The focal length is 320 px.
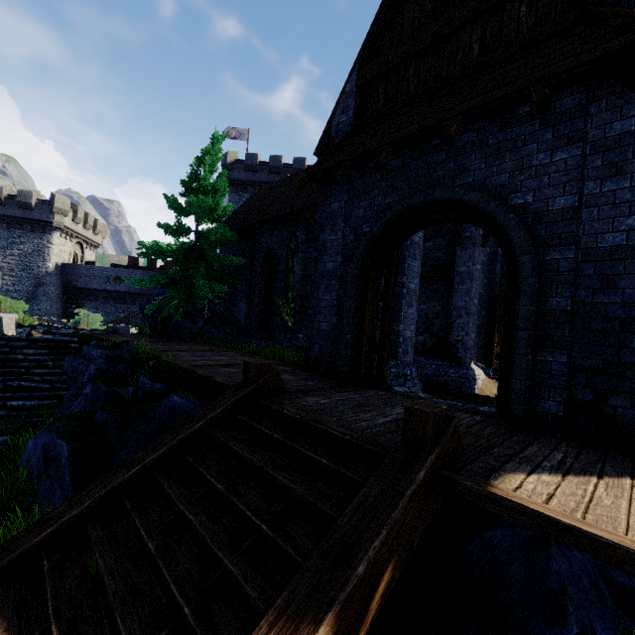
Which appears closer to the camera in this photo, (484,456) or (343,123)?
(484,456)

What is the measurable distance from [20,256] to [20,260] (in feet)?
1.34

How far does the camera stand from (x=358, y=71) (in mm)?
7668

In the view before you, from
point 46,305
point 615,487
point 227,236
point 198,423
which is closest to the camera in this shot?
point 615,487

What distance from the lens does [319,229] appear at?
8.19 metres

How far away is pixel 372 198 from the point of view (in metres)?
7.10

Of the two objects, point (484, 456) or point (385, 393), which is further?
point (385, 393)

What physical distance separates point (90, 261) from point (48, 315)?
920cm

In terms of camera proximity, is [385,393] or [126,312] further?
[126,312]

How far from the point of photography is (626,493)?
2828mm

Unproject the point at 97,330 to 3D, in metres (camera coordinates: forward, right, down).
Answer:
(15.98, -11.06, 0.67)

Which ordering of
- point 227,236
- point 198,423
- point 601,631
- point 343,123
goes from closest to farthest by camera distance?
point 601,631
point 198,423
point 343,123
point 227,236

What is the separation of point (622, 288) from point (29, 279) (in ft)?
146

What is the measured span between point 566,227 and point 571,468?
3252 mm

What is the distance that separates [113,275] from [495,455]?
1601 inches

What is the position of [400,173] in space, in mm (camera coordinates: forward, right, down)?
(6629, 1730, -3014)

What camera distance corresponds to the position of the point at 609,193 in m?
4.20

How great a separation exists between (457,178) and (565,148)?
154cm

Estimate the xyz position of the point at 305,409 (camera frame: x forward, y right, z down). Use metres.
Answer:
(4.61, -0.18, 1.33)

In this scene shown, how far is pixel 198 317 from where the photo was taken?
14062mm

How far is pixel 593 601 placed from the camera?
2.34 meters

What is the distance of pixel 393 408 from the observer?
17.0ft

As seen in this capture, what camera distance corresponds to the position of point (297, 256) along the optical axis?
13.3 metres
